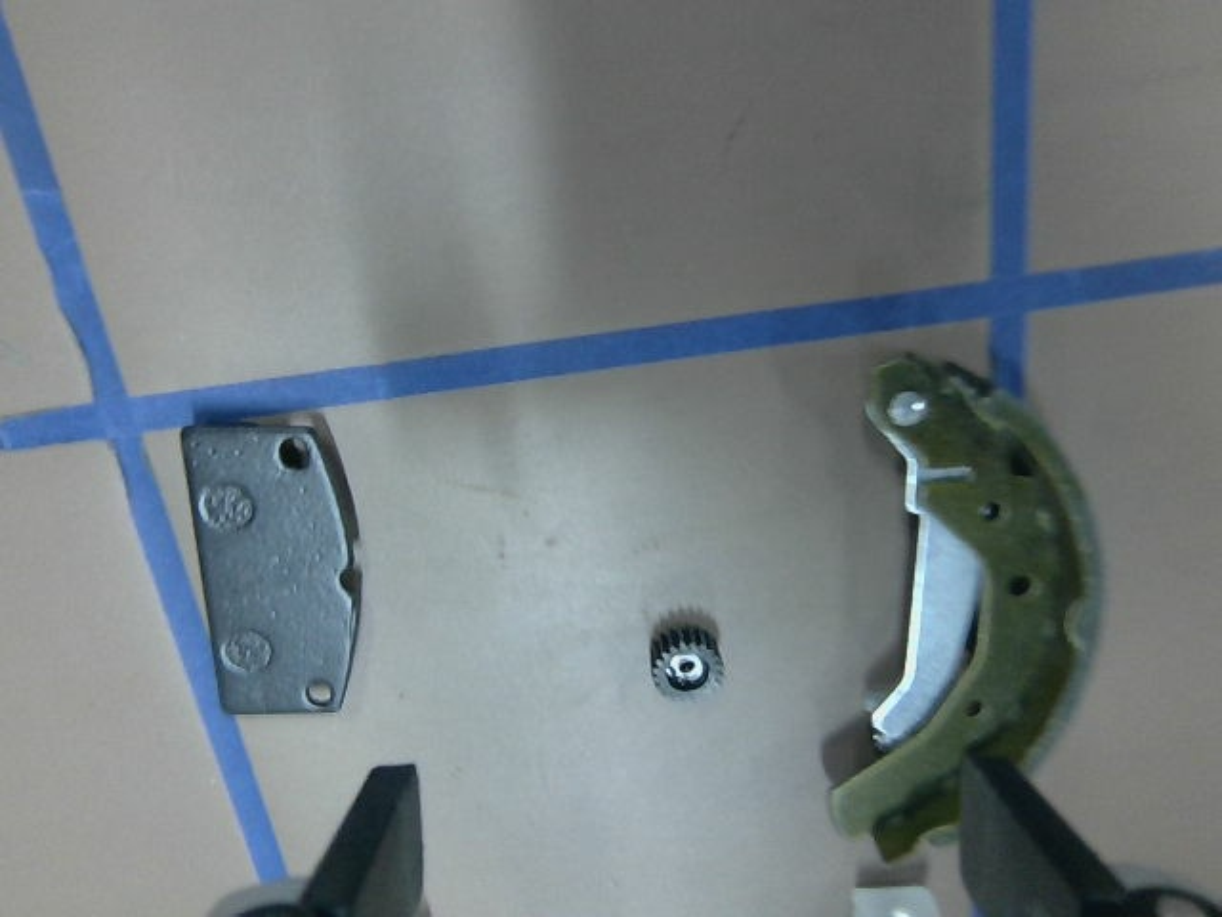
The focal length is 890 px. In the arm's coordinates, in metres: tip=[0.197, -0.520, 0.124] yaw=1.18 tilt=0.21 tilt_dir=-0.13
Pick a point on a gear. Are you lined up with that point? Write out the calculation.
Gear: pixel (690, 667)
Where the gripper would land: (639, 544)
Error right in the picture ≈ 0.014 m
Error up in the picture ≈ -0.040 m
Picture right, in the arm's axes = (cos(yaw), sin(yaw)) = (cos(1.18), sin(1.18)) = (0.381, 0.925)
Picture up, in the arm's axes = (-sin(yaw), cos(yaw)) = (-0.925, 0.381)
Move = error right × picture right + error up × picture up = 0.014 × (0.381, 0.925) + (-0.040) × (-0.925, 0.381) = (0.042, -0.002) m
Goal = tip + move = (0.197, -0.520) + (0.042, -0.002) = (0.239, -0.522) m
Length of the move = √(0.042² + (-0.002)²) = 0.042 m
Lined up (within 0.02 m)? 0.042 ≥ 0.02, so no
